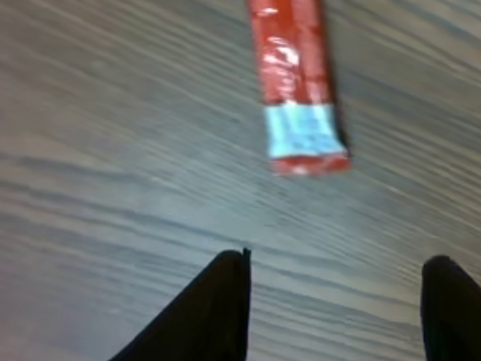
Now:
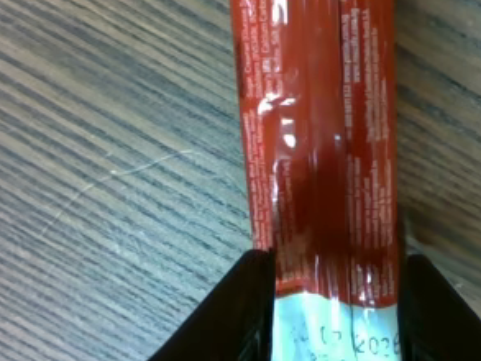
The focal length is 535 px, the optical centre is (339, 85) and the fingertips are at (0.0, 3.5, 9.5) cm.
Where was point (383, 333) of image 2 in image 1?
[326, 117]
